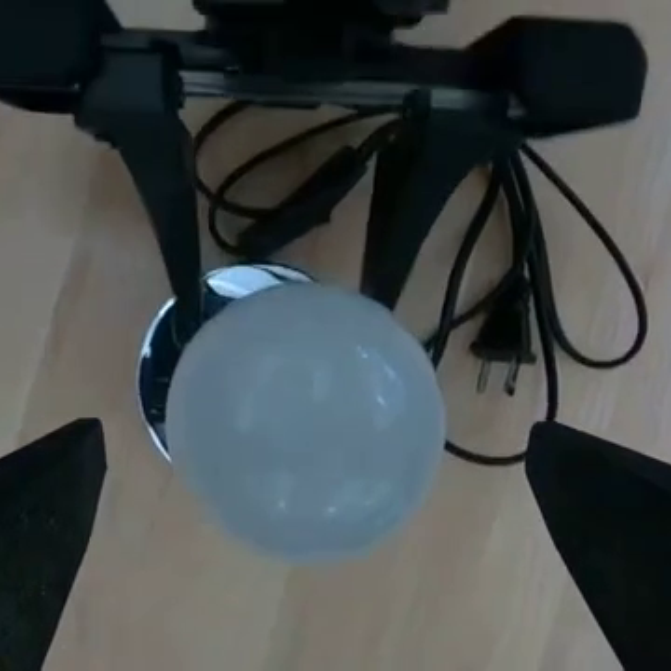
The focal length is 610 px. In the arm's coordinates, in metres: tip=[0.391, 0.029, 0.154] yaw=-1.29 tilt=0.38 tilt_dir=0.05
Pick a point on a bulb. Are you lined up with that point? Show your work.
Bulb: pixel (304, 401)
Where the gripper would land: (306, 433)
Gap right in the picture ≈ 0.000 m
Gap up in the picture ≈ 0.006 m
Picture right, in the arm's axes = (cos(yaw), sin(yaw)) = (cos(-1.29), sin(-1.29)) = (0.277, -0.961)
Picture up, in the arm's axes = (-sin(yaw), cos(yaw)) = (0.961, 0.277)
Move = gap right × picture right + gap up × picture up = 0.000 × (0.277, -0.961) + 0.006 × (0.961, 0.277) = (0.006, 0.002) m
Target = tip + move = (0.391, 0.029) + (0.006, 0.002) = (0.397, 0.031) m
Length of the move = √(0.006² + 0.002²) = 0.006 m
Lined up (within 0.02 m)? 0.006 < 0.02, so yes
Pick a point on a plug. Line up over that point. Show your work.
Plug: pixel (500, 345)
Where the gripper would land: (306, 433)
Gap right in the picture ≈ 0.110 m
Gap up in the picture ≈ 0.018 m
Picture right, in the arm's axes = (cos(yaw), sin(yaw)) = (cos(-1.29), sin(-1.29)) = (0.277, -0.961)
Picture up, in the arm's axes = (-sin(yaw), cos(yaw)) = (0.961, 0.277)
Move = gap right × picture right + gap up × picture up = 0.110 × (0.277, -0.961) + 0.018 × (0.961, 0.277) = (0.048, -0.101) m
Target = tip + move = (0.391, 0.029) + (0.048, -0.101) = (0.439, -0.072) m
Length of the move = √(0.048² + (-0.101)²) = 0.112 m
Already lined up (within 0.02 m)? 0.112 ≥ 0.02, so no
